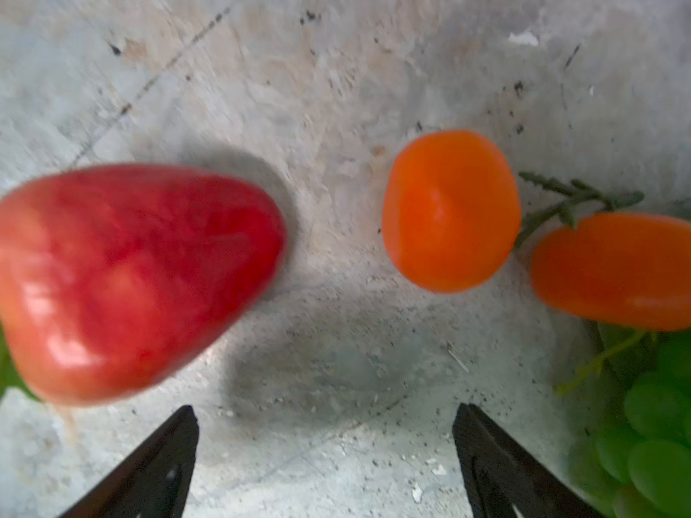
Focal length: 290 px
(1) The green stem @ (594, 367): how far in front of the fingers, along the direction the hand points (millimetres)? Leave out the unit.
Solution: 18
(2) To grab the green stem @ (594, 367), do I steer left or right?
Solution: right
